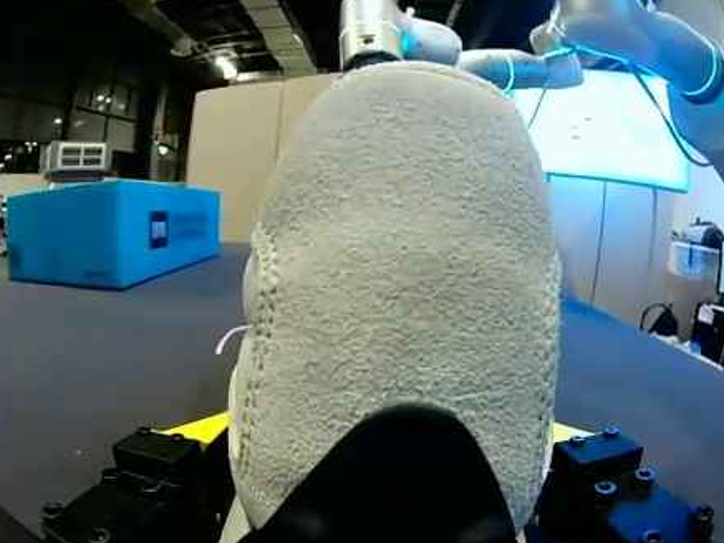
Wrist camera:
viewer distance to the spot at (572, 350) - 0.266 meters
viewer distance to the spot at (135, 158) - 5.051 meters
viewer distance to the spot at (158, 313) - 0.306 meters
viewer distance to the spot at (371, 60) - 0.427 meters
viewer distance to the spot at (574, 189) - 2.029 meters
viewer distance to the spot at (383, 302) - 0.042 meters
